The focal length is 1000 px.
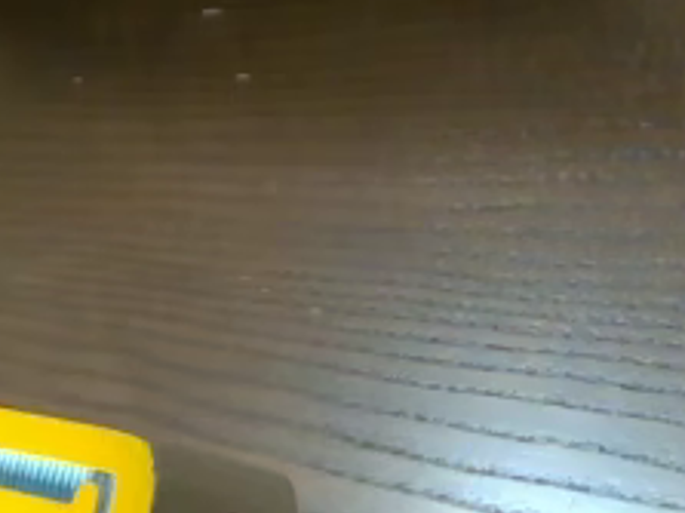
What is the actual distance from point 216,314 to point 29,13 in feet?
0.318

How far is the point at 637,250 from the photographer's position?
0.205m

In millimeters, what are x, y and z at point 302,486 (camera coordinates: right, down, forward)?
(-10, 56, 242)

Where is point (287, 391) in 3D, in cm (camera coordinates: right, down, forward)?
(-1.4, 3.3, 24.1)

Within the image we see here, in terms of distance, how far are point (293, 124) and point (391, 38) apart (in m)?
0.030

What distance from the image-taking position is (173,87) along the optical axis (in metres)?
0.245

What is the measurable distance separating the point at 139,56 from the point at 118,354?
78 millimetres

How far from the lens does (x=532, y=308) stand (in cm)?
21.4

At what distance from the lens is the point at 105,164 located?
25.6cm

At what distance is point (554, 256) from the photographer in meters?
0.211

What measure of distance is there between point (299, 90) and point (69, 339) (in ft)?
0.316

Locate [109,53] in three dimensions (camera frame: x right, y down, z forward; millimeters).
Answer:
(-60, -52, 252)

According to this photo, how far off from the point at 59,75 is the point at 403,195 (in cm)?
10.1

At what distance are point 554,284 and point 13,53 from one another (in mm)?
156

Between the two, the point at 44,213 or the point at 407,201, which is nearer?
the point at 407,201

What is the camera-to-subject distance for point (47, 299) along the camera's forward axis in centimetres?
26.9

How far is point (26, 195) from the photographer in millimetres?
268

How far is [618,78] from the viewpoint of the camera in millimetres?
202

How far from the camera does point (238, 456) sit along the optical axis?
24.9 cm
